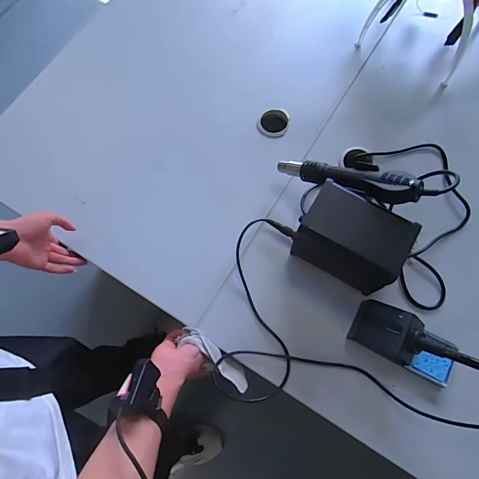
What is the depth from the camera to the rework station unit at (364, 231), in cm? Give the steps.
Edge pixels: (302, 216), (403, 265)
Physical span across the view ≈ 18.0 cm
Apparent span = sqrt((403 - 302)^2 + (265 - 216)^2) = 112 px
Focal length ≈ 360 px
Depth = focal length * physical span / apparent span = 360 * 18.0 / 112 = 57.9 cm
